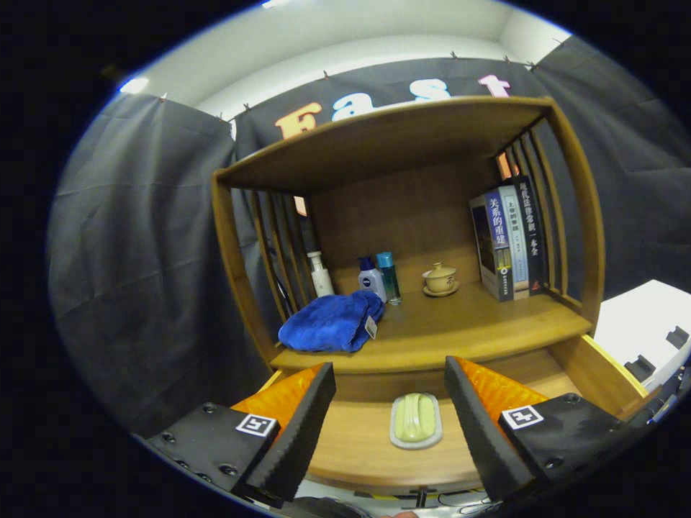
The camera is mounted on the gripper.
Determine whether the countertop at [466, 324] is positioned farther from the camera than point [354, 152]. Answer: no
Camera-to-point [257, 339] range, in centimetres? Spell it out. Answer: thirty-eight centimetres
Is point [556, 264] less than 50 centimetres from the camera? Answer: yes
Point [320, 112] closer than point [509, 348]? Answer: no
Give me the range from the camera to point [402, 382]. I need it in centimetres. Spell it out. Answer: thirty-eight centimetres
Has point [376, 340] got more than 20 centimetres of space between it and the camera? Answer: yes
